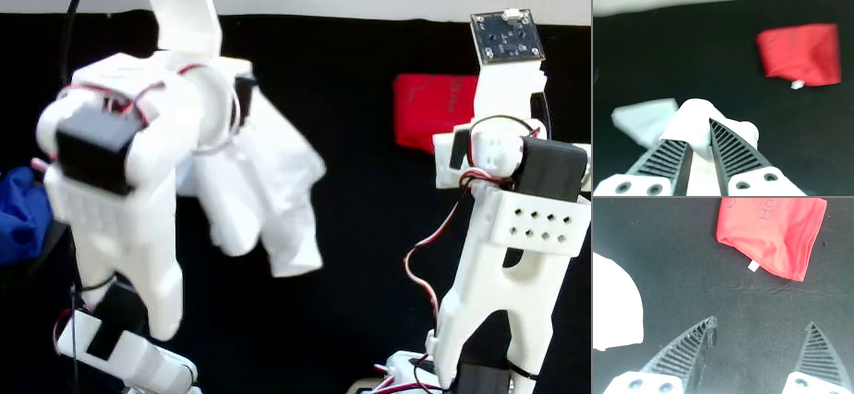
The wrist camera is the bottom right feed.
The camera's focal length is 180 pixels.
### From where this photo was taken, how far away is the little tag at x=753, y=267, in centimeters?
Estimated at 32.9 centimeters.

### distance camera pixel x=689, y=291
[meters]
That's 0.313 meters.

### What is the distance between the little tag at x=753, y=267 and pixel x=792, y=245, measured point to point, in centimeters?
About 7.7 centimeters.

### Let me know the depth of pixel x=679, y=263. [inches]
12.5 inches, roughly.

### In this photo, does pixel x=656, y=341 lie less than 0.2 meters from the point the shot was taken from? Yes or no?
No

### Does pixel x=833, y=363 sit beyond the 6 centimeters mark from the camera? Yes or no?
Yes

